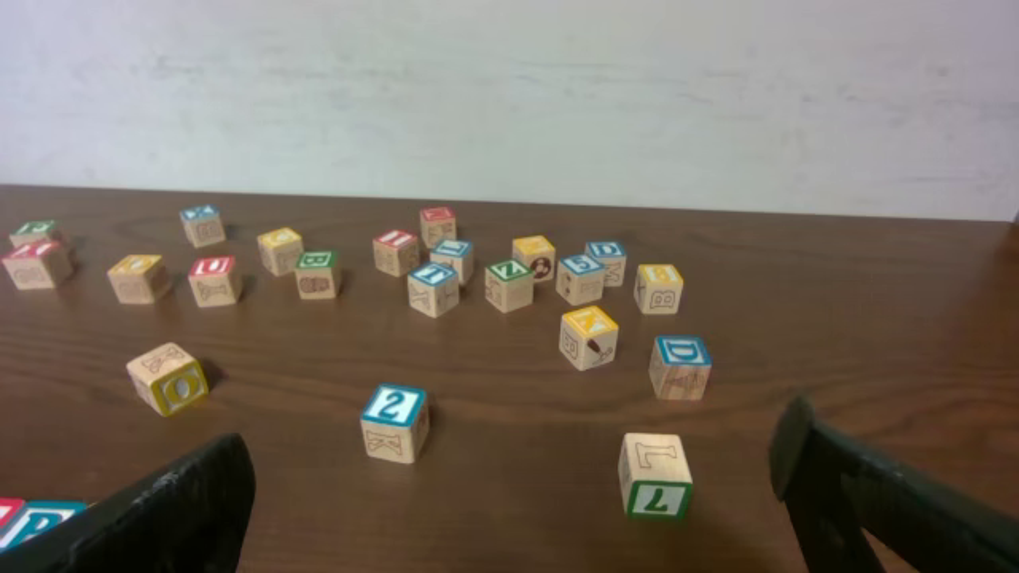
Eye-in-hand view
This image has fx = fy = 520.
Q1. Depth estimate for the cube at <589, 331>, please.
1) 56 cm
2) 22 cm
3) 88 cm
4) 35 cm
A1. 4

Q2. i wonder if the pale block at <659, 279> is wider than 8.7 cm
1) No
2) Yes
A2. 1

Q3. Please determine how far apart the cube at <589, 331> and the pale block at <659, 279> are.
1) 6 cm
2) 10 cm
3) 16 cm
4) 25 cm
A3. 2

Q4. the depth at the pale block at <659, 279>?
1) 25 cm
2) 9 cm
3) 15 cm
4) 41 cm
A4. 4

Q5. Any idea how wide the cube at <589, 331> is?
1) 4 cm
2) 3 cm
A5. 1

